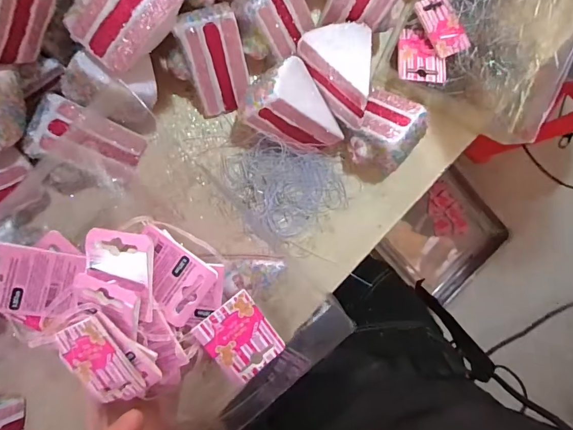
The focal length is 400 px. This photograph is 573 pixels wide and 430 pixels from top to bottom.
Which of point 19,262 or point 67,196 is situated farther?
point 67,196

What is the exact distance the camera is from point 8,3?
0.241m

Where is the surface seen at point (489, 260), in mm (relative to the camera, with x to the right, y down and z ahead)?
(587, 131, 1173)

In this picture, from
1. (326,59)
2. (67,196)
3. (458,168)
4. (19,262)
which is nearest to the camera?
(19,262)

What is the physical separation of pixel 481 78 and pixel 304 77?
0.652ft

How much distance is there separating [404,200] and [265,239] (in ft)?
0.494

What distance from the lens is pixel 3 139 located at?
0.269 m

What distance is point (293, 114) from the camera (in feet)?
1.087

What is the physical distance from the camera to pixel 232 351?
280mm

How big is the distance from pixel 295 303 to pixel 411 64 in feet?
0.848

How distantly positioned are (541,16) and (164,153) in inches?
16.55

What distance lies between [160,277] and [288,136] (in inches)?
6.63

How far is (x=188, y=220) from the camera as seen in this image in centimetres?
38.4

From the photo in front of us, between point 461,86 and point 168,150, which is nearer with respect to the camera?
point 168,150

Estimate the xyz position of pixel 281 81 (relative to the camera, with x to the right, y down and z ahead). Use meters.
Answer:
(-0.004, -0.108, 0.318)

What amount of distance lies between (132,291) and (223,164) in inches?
6.70

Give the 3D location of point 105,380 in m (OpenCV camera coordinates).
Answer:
(-0.121, 0.110, 0.265)

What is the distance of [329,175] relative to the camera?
399 millimetres

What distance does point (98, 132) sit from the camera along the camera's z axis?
1.085 feet

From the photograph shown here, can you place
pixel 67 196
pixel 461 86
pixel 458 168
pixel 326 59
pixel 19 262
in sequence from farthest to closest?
pixel 458 168
pixel 461 86
pixel 67 196
pixel 326 59
pixel 19 262

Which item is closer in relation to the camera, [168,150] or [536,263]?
[168,150]

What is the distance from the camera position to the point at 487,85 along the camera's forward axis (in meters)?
0.416

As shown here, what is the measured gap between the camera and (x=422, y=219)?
3.866 ft
